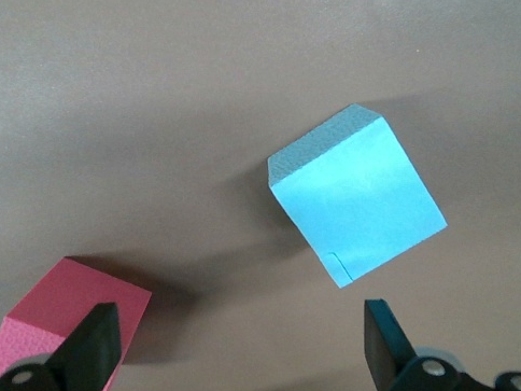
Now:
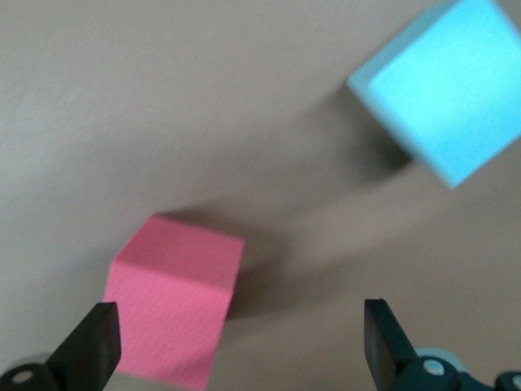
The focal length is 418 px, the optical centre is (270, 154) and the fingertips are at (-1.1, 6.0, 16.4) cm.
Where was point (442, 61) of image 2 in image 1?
[342, 179]
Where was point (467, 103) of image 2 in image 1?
[360, 221]
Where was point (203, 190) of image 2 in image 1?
[117, 239]
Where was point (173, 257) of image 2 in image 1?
[74, 311]
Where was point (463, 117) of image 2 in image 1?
[354, 232]
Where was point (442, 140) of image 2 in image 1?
[333, 249]
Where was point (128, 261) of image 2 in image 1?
[23, 315]
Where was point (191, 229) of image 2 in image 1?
[99, 278]
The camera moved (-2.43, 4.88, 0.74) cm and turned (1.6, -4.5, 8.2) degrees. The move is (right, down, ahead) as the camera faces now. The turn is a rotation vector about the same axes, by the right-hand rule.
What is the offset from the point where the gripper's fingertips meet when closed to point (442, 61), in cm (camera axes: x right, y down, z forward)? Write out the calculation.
Same point in image 1: (342, 179)
Lens distortion: small
With the camera's turn undone = (342, 179) rotated by (-1.6, 4.5, -8.2) degrees = (380, 178)
Disparity in y = 178 - 61 = 117 px
Pixels from centre = 178 - 154 = 24 px
Depth = (focal length * move down - pixels from centre * move ahead) / disparity = (418 * 4.88 - 24 * 0.74) / 117 = (2039.84 - 17.76) / 117 = 2022.08 / 117 = 17.3 cm
Right of the camera = (x - centre x) * depth / focal length = (442 - 270) * 17.3 / 418 = 7.1 cm
Down from the camera = (y - centre y) * depth / focal length = (61 - 154) * 17.3 / 418 = -3.8 cm
Offset = (right, down, depth) - fingertips = (7.1, -3.8, 17.3) - (-1.1, 6.0, 16.4) = (8.2, -9.8, 0.9) cm
Would the fingertips close on that exact spot? no
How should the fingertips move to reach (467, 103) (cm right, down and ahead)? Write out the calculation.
Same point in image 1: (360, 221)
Lens distortion: small
With the camera's turn undone = (360, 221) rotated by (-1.6, 4.5, -8.2) degrees = (405, 218)
Disparity in y = 218 - 103 = 115 px
Pixels from centre = 218 - 154 = 64 px
Depth = (focal length * move down - pixels from centre * move ahead) / disparity = (418 * 4.88 - 64 * 0.74) / 115 = (2039.84 - 47.36) / 115 = 1992.48 / 115 = 17.3 cm
Right of the camera = (x - centre x) * depth / focal length = (467 - 270) * 17.3 / 418 = 8.2 cm
Down from the camera = (y - centre y) * depth / focal length = (103 - 154) * 17.3 / 418 = -2.1 cm
Offset = (right, down, depth) - fingertips = (8.2, -2.1, 17.3) - (-1.1, 6.0, 16.4) = (9.3, -8.1, 0.9) cm
Would the fingertips close on that exact spot? no
